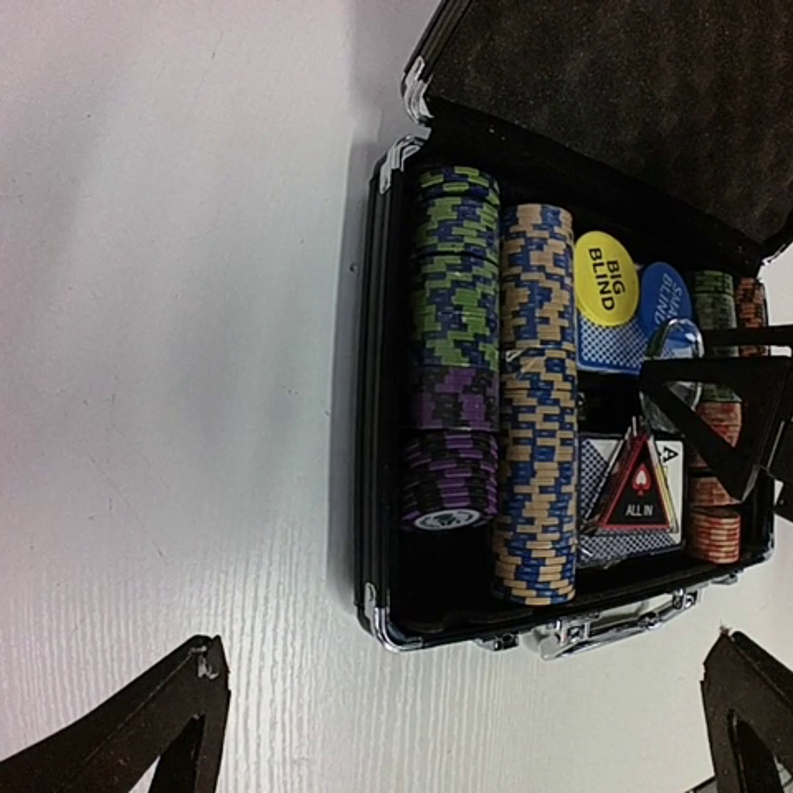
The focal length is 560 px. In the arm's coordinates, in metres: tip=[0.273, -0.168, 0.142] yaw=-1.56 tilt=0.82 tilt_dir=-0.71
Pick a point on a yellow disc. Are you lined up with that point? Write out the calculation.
Yellow disc: pixel (607, 276)
Spot straight below the gripper: (264, 559)
Gap right in the picture ≈ 0.154 m
Gap up in the picture ≈ 0.134 m
Picture right, in the arm's axes = (cos(yaw), sin(yaw)) = (cos(-1.56), sin(-1.56)) = (0.011, -1.000)
Picture up, in the arm's axes = (-sin(yaw), cos(yaw)) = (1.000, 0.011)
Move = gap right × picture right + gap up × picture up = 0.154 × (0.011, -1.000) + 0.134 × (1.000, 0.011) = (0.136, -0.153) m
Target = tip + move = (0.273, -0.168) + (0.136, -0.153) = (0.409, -0.321) m
Distance to move = √(0.136² + (-0.153)²) = 0.205 m
Lined up (within 0.02 m)? 0.205 ≥ 0.02, so no
